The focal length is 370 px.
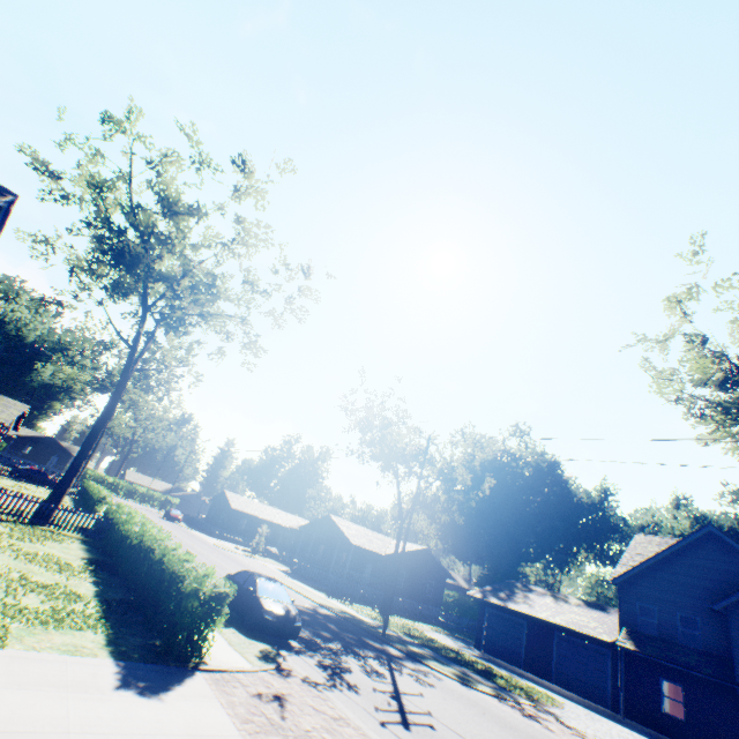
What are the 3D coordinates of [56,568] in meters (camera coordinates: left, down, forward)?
(11.04, 7.01, 13.01)

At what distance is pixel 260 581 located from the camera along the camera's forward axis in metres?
14.8

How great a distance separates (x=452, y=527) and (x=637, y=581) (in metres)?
30.6

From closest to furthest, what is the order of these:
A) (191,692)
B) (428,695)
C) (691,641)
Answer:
(191,692) < (428,695) < (691,641)

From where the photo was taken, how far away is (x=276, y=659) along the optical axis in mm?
11070

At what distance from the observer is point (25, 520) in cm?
1920

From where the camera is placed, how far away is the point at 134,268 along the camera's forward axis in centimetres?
2191

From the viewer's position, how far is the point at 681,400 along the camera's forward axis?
63.4 feet

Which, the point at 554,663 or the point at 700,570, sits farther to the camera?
the point at 554,663

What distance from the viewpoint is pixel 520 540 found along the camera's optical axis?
54812mm

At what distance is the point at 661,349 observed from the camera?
17.9 m

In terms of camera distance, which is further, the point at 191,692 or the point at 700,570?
the point at 700,570

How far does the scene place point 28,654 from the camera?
710cm

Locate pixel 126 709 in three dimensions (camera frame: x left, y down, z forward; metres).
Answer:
(4.22, 5.90, 6.41)

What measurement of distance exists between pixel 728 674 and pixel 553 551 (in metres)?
45.3

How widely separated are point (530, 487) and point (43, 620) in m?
55.0

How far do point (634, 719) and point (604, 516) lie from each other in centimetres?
3659

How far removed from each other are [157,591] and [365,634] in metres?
13.4

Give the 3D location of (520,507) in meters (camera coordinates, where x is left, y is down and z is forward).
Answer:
(-22.54, 20.64, 55.28)

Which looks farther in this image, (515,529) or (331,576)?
(515,529)

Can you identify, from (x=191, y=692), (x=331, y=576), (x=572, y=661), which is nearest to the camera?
(x=191, y=692)

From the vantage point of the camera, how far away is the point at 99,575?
46.3 ft

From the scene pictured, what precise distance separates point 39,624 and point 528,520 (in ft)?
187
